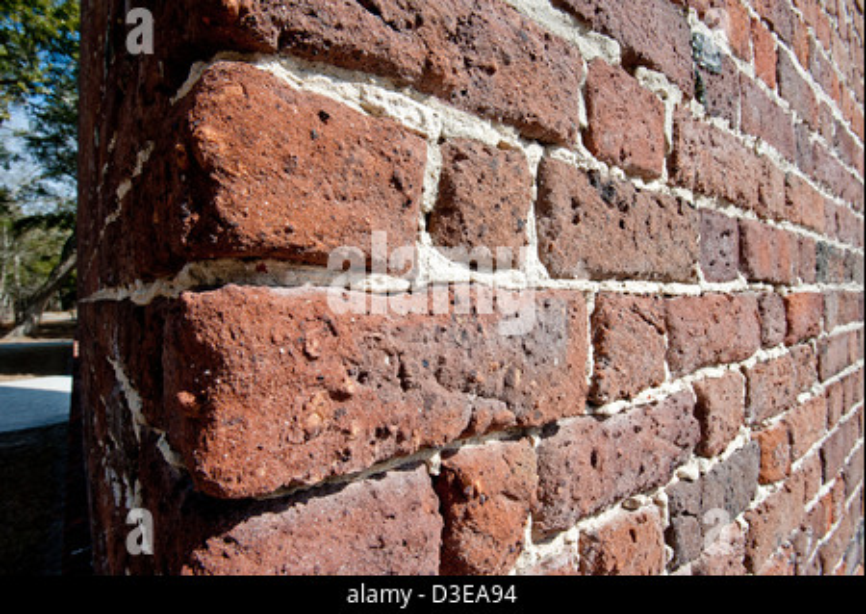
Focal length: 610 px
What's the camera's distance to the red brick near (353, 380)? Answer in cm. 25.6
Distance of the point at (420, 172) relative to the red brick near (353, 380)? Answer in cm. 10.3
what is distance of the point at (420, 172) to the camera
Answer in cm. 28.9
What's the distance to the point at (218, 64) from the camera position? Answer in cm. 22.8
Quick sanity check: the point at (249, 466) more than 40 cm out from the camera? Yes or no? no
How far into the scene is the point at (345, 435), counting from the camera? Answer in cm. 25.3
